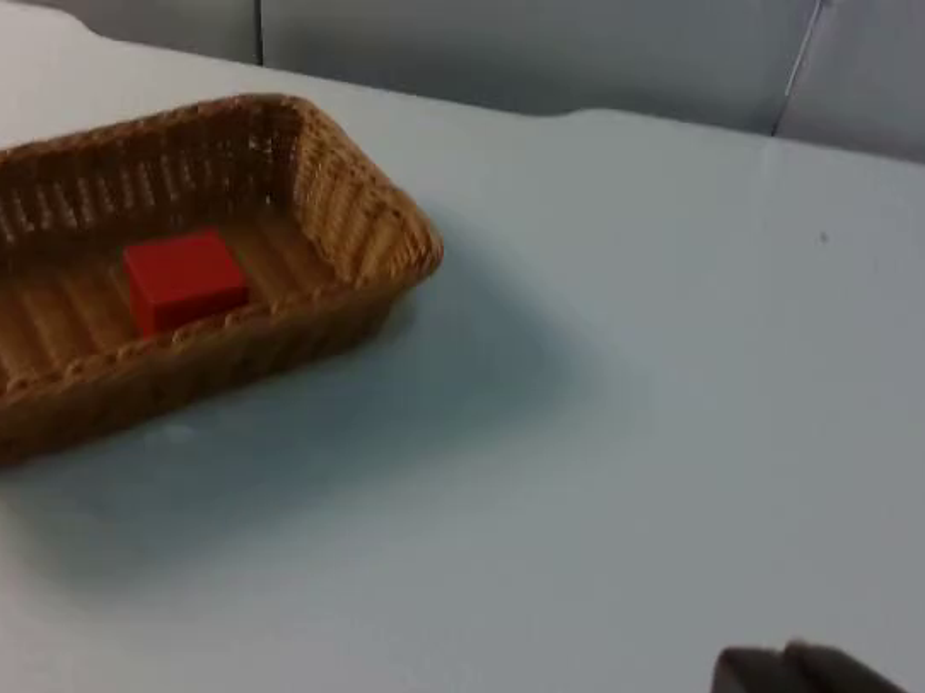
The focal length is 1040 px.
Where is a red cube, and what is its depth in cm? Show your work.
Position in the image: (186, 280)
Endpoints: (130, 293), (239, 268)
Size in the image = sqrt((239 - 130)^2 + (293 - 268)^2) = 112 px
Actual size ≈ 6.0 cm
Distance from the camera = focal length * actual size / size in the image = 1040 * 6.0 / 112 = 55.7 cm
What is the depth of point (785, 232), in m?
0.671
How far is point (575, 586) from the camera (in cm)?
47.2
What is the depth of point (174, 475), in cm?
50.5
